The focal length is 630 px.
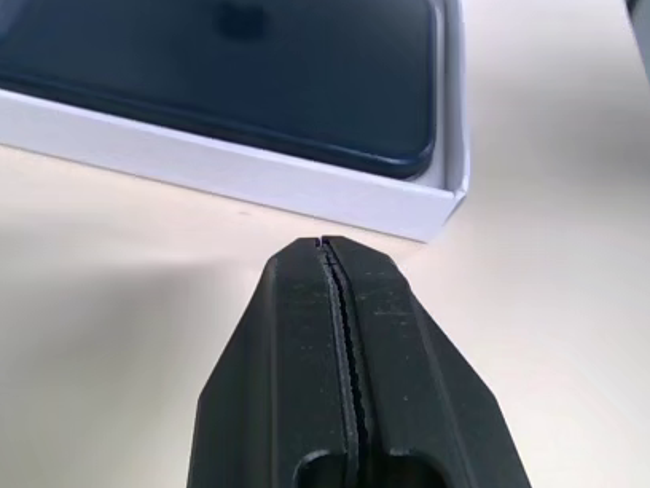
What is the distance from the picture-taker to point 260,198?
0.494 feet

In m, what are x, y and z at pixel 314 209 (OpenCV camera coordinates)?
(-0.003, -0.008, 0.152)

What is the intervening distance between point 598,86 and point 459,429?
18.5 cm

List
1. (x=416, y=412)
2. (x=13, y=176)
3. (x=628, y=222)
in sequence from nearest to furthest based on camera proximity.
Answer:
(x=416, y=412), (x=13, y=176), (x=628, y=222)

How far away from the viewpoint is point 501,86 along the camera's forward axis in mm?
198

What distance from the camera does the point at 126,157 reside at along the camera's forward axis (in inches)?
5.63

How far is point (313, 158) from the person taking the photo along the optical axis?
149mm

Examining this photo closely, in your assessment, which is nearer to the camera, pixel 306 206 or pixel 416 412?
pixel 416 412

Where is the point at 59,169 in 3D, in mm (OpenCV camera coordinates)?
(-62, -17, 141)

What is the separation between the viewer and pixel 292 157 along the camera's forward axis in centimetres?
14.8

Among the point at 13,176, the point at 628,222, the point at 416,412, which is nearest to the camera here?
the point at 416,412

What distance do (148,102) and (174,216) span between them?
29mm

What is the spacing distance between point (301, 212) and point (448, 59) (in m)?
0.074

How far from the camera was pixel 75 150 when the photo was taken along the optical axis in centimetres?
14.3

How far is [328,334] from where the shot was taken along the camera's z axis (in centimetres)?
7.1

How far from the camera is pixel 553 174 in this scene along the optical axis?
18.5 cm

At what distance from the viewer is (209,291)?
0.446ft

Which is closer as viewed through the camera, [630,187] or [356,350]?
[356,350]

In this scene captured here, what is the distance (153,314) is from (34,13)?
0.086 metres

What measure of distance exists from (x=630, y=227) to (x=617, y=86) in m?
0.062

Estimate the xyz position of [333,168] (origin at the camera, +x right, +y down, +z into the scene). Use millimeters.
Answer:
(2, -17, 144)

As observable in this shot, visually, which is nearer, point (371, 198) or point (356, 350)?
point (356, 350)

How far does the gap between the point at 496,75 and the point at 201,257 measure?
11.6 cm
